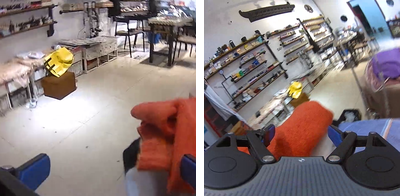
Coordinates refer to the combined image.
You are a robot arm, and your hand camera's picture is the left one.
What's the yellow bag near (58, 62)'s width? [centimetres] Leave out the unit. 32.1
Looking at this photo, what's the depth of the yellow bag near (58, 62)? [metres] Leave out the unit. 2.093
